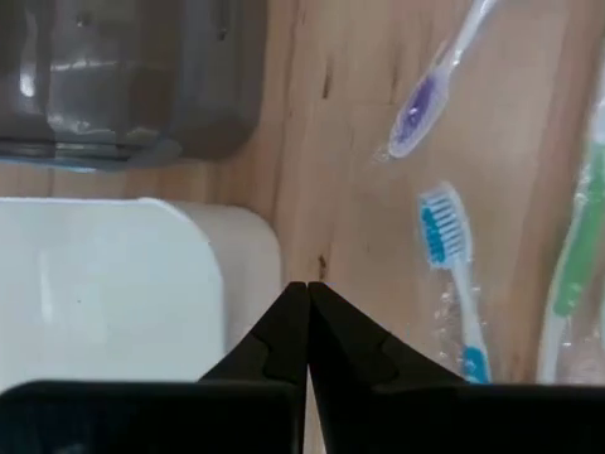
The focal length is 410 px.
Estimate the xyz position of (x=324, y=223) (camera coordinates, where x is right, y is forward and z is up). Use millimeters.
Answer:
(9, 173, 1)

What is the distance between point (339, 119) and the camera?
168 millimetres

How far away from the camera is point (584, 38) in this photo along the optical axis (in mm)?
149

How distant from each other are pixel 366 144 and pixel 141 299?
12.8cm

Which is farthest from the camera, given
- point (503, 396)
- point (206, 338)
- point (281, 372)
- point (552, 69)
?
point (206, 338)

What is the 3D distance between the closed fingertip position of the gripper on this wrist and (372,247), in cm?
6.7

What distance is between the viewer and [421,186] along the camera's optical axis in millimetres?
164

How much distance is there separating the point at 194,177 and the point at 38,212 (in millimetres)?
90

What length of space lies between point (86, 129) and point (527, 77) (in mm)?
190

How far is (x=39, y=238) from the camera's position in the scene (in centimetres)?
20.1

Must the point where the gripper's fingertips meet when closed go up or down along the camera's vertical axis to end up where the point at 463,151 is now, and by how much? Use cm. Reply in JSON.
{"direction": "up", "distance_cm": 4.7}

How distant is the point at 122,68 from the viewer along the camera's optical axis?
0.185 meters

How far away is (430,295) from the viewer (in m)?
0.167

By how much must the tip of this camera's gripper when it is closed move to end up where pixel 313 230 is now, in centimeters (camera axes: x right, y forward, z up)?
(0.3, 6.5, 1.8)

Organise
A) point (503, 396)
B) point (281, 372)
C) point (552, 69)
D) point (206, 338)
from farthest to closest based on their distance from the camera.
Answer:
point (206, 338), point (552, 69), point (281, 372), point (503, 396)

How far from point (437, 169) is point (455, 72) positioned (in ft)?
0.119

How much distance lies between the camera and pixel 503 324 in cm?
16.2

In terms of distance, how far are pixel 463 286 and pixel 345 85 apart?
0.092m

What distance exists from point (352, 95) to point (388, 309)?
0.288 feet

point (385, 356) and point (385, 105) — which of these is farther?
point (385, 105)

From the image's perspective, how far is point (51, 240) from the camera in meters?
0.200

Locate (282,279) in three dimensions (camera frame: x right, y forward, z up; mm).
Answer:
(-9, 178, -23)

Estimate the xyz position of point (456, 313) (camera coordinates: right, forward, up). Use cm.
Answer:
(6.0, 16.5, -3.4)

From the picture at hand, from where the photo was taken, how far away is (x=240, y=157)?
17.8cm

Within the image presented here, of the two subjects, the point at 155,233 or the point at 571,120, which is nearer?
the point at 571,120

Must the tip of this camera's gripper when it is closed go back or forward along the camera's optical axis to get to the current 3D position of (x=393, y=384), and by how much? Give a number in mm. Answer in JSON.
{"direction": "back", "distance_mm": 51}

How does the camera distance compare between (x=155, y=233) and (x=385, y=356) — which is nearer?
(x=385, y=356)
